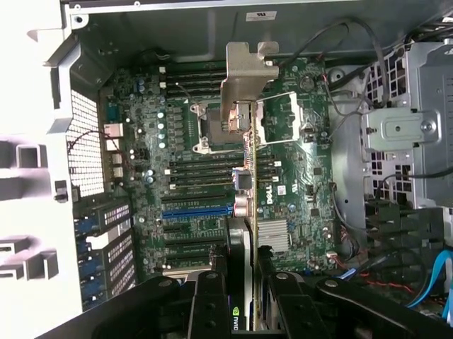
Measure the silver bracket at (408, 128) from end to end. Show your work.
Physical size ≈ 9.3 cm
Endpoints: (362, 131), (439, 127)
Size in the image = √((439 − 362)² + (131 − 127)²) = 77 px
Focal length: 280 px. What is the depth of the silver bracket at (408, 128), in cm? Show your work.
Distance from the camera = focal length × physical size ÷ size in the image = 280 × 9.3 ÷ 77 = 33.8 cm
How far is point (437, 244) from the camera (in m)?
0.321
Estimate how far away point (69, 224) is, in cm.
23.5
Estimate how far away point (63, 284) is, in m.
0.236
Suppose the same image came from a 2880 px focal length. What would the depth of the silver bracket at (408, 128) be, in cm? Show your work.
Distance from the camera = focal length × physical size ÷ size in the image = 2880 × 9.3 ÷ 77 = 347.8 cm
